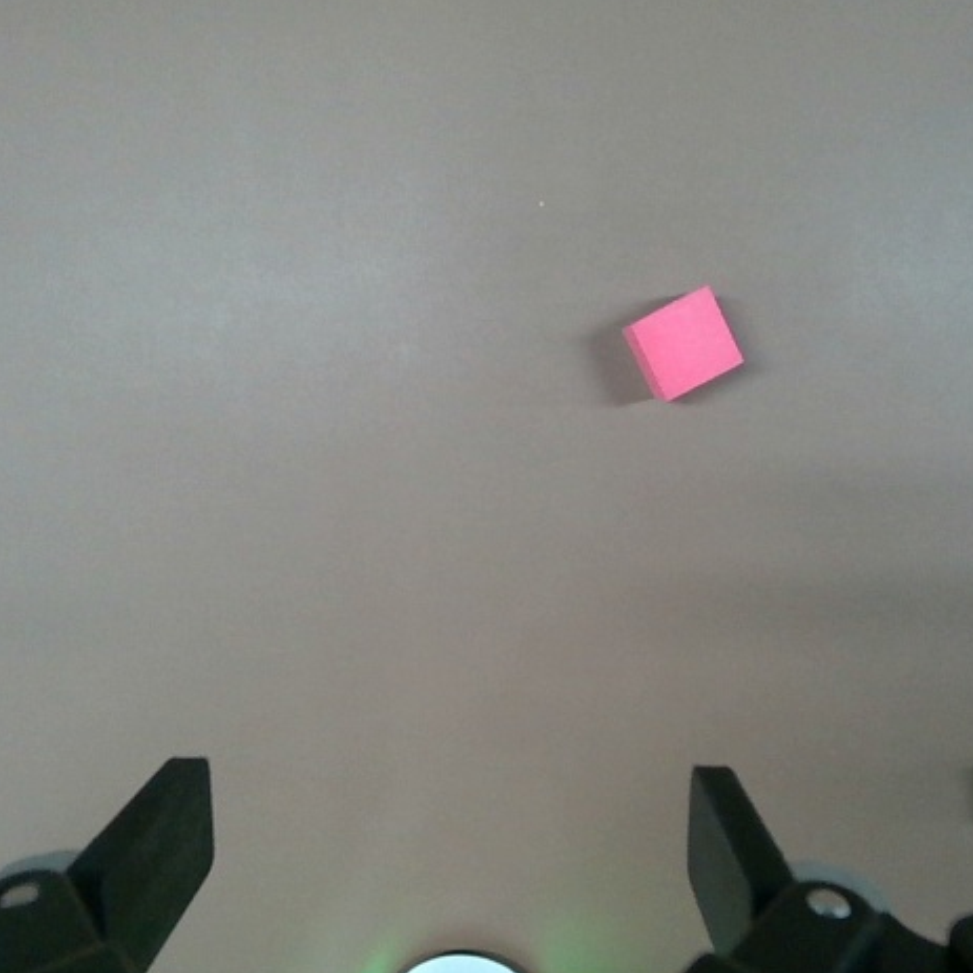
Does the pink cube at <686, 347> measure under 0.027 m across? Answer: No.
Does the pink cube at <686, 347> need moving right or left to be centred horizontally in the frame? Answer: Left.
